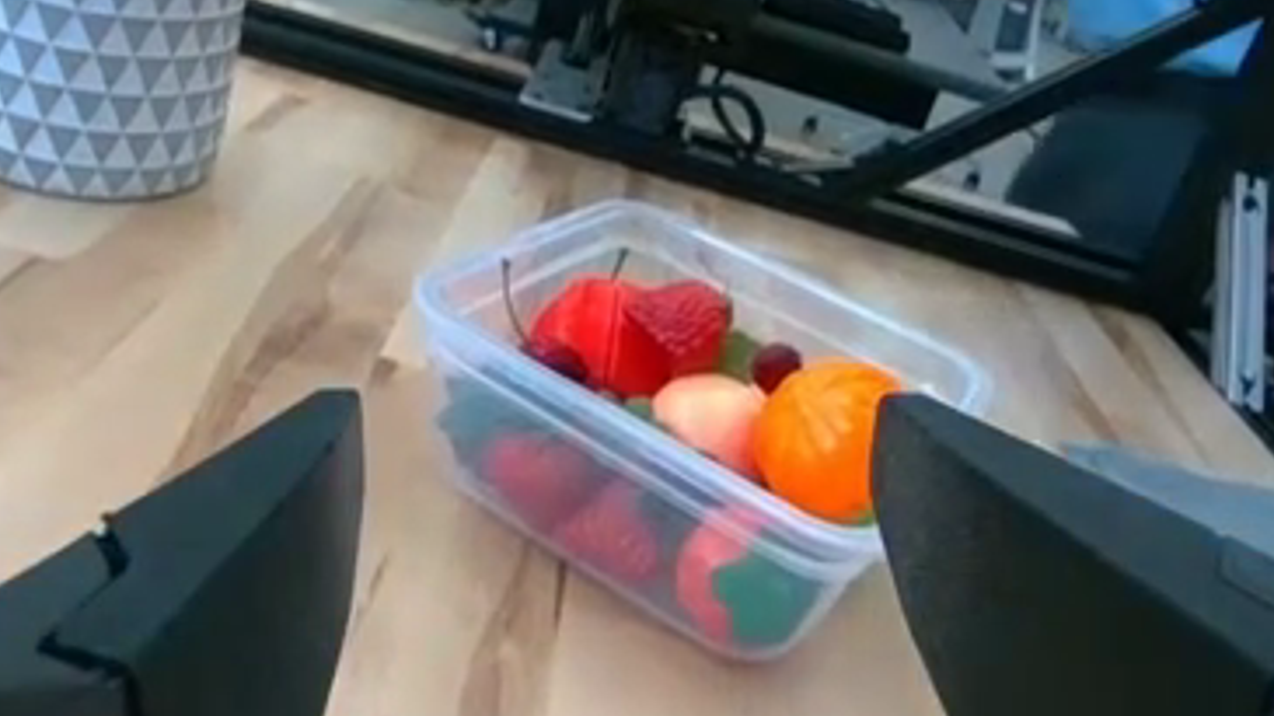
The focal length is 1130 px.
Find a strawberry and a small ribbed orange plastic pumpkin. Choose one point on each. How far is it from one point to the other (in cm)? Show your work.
Strawberry: pixel (535, 473), depth ≈ 31.9 cm
Small ribbed orange plastic pumpkin: pixel (825, 406), depth ≈ 34.7 cm
Gap in the image plane ≈ 9.1 cm
Depth gap = 34.7 - 31.9 = 2.8 cm
Distance = sqrt(gap in the image plane^2 + depth gap^2) = sqrt(9.1^2 + 2.8^2) = 9.5 cm
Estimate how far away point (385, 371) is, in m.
0.363
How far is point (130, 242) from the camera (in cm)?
39.1
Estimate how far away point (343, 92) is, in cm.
56.3
